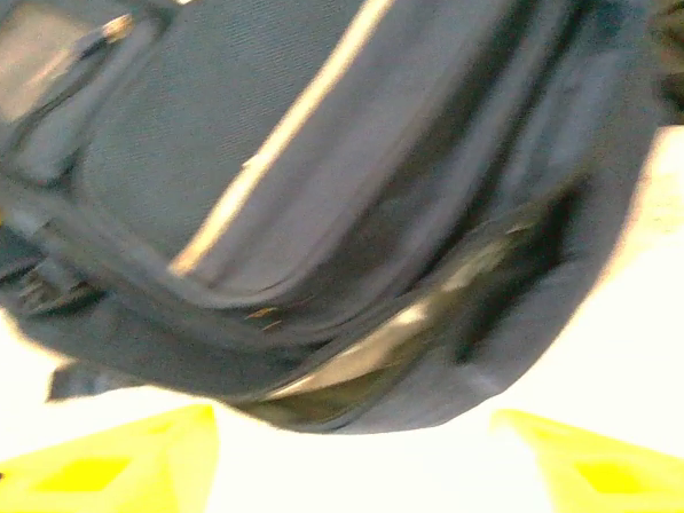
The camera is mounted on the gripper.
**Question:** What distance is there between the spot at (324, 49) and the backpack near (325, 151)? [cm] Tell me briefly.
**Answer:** I get 5.3 cm.

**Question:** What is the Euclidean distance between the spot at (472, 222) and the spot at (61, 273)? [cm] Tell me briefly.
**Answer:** I get 20.7 cm.

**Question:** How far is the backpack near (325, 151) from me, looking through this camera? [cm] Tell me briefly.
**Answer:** Roughly 19.2 cm.

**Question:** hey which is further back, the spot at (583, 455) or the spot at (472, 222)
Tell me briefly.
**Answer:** The farther one is the spot at (472, 222).

